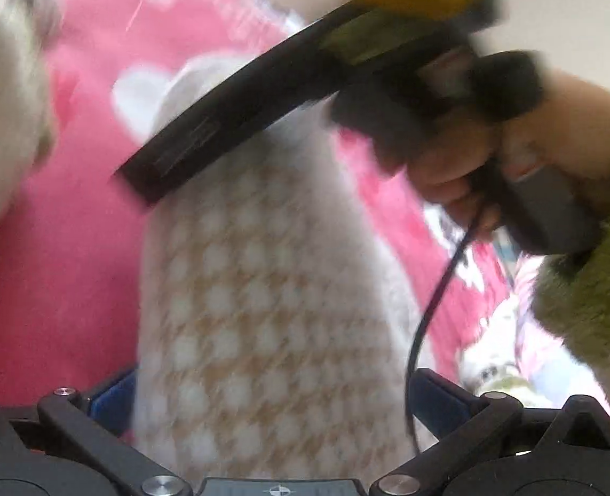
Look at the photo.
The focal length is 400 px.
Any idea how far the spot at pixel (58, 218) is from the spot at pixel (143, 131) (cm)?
I'd say 10.8cm.

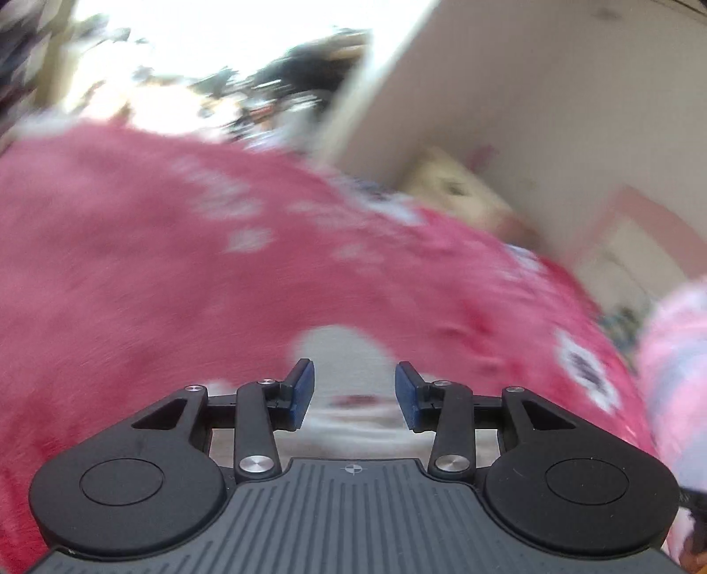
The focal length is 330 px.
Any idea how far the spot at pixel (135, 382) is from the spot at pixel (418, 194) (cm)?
I'd say 153.7cm.

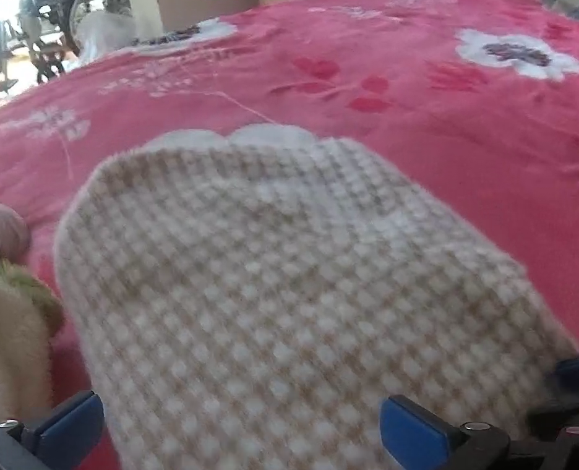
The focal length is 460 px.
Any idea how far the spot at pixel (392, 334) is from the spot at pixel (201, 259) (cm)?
I'd say 10.5cm.

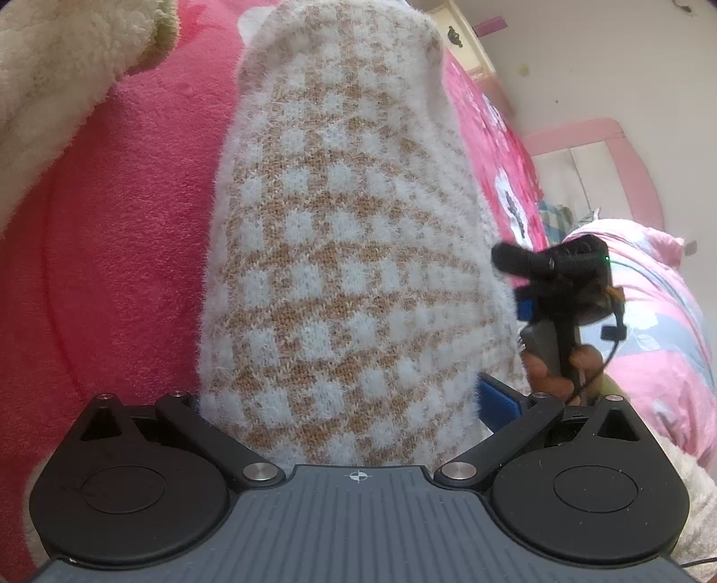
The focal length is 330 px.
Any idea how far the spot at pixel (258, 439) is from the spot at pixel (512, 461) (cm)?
I'd say 6.6cm.

